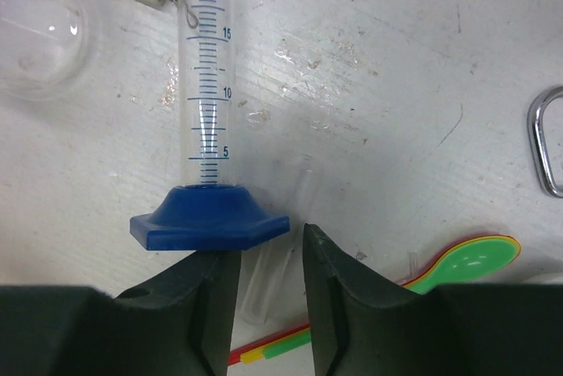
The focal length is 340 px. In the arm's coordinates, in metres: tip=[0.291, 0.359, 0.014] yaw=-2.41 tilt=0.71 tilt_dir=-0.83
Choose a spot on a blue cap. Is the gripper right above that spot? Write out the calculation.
Blue cap: pixel (208, 218)
Spot straight below the gripper: (271, 227)
Gap right in the image ≈ -0.020 m
Gap up in the image ≈ 0.014 m
Image right, in the arm's axes = (cos(yaw), sin(yaw)) = (cos(-2.41), sin(-2.41)) = (-0.744, -0.668)
Image up, in the arm's axes = (-sin(yaw), cos(yaw)) = (0.668, -0.744)
Move = gap right · image right + gap up · image up = -0.020 · (-0.744, -0.668) + 0.014 · (0.668, -0.744) = (0.024, 0.003) m
New position = tip + move = (0.291, 0.359) + (0.024, 0.003) = (0.315, 0.362) m
Length of the move = √(0.024² + 0.003²) = 0.024 m
Lined up (within 0.02 m)? 0.024 ≥ 0.02, so no
